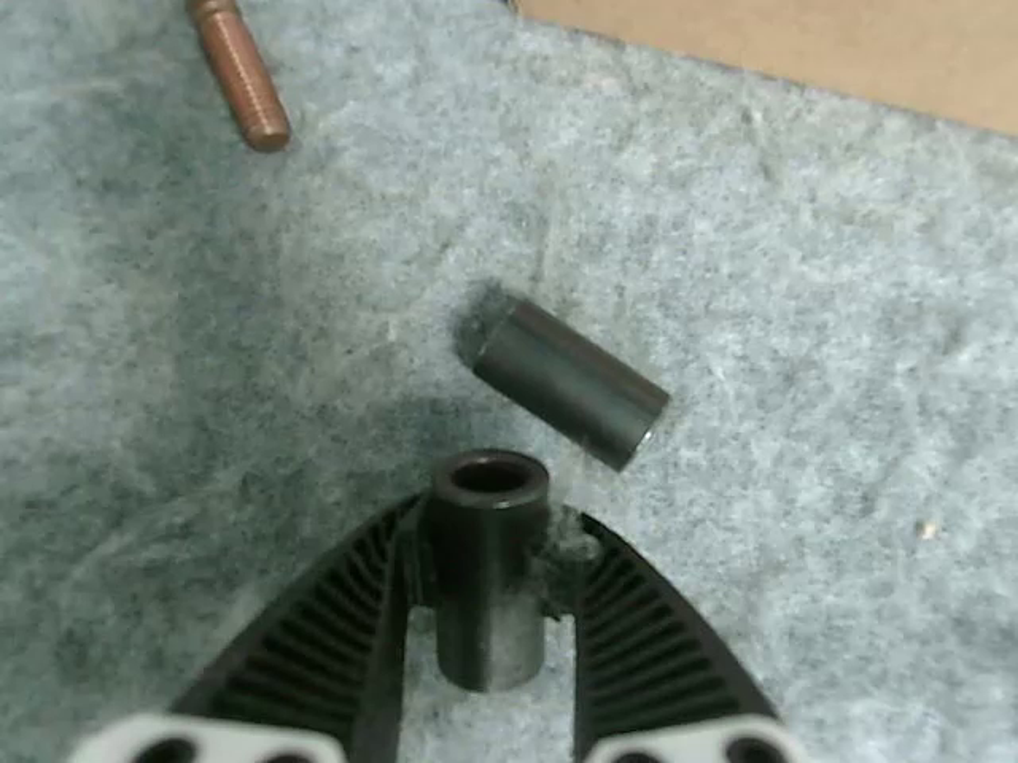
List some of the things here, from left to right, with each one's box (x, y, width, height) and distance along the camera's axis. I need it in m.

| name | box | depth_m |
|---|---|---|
| copper threaded bolt | [188, 0, 103, 153] | 0.146 |
| brown cardboard box | [515, 0, 503, 135] | 0.143 |

